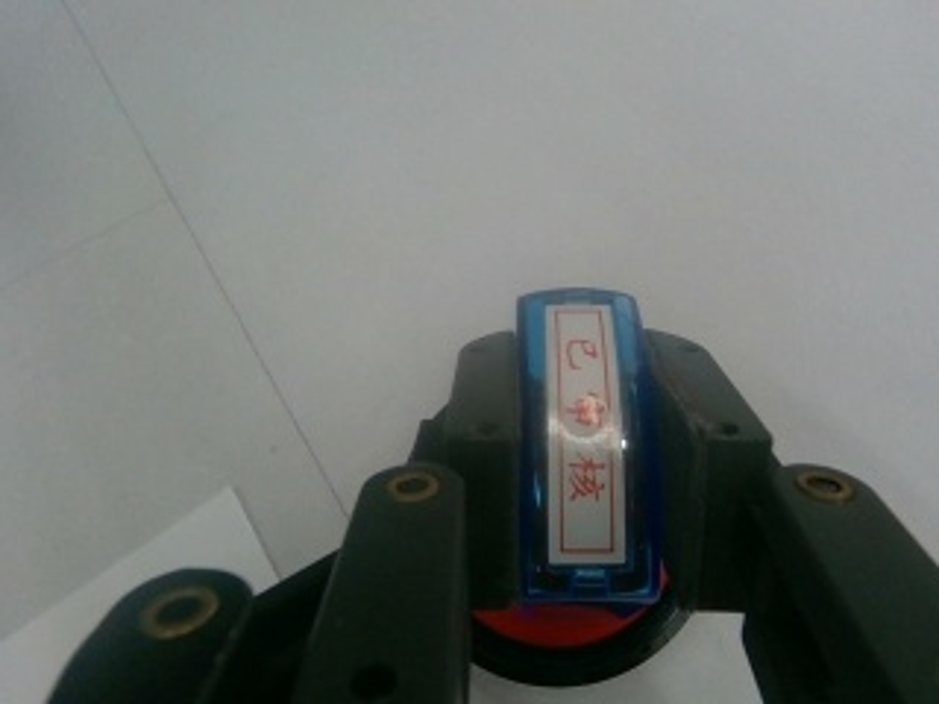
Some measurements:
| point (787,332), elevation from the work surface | 0.0 cm |
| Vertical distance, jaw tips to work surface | 4.8 cm |
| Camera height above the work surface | 15.4 cm |
